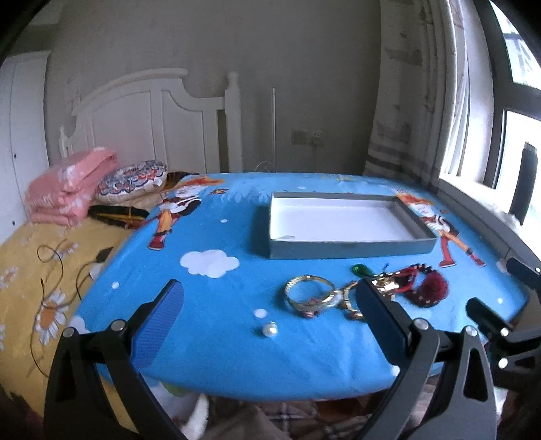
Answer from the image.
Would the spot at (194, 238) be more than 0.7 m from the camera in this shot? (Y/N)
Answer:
N
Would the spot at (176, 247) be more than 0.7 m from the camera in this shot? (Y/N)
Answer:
N
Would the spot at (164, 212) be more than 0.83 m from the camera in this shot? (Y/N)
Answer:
N
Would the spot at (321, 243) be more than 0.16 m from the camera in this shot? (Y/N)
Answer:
Y
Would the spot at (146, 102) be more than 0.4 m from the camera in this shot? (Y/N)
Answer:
Y
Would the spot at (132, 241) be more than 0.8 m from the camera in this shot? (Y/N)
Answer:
N
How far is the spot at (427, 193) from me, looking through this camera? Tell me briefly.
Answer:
0.551 m, roughly.
